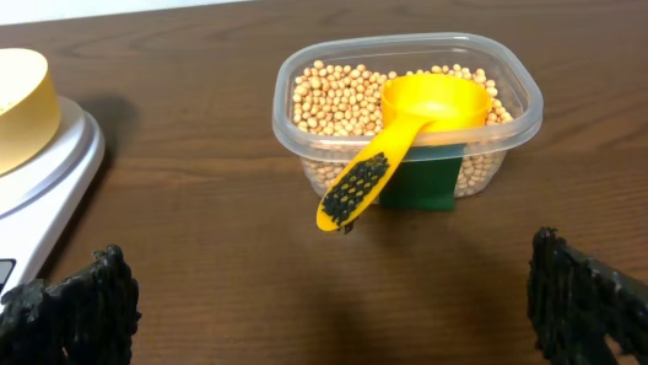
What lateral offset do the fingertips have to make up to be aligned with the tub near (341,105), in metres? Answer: 0.013 metres to the right
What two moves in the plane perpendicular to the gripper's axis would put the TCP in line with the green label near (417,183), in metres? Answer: 0.058 metres to the right; 0.054 metres down
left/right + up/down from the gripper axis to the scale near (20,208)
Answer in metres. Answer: 0.202 metres to the left; 0.078 metres down
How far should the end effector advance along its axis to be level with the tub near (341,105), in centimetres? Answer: approx. 18.8 centimetres
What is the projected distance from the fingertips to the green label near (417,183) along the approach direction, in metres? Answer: approx. 0.141 metres
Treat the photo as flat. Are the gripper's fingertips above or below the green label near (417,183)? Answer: below
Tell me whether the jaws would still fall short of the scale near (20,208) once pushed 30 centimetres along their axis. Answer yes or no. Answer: no
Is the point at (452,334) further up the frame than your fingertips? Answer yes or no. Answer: no
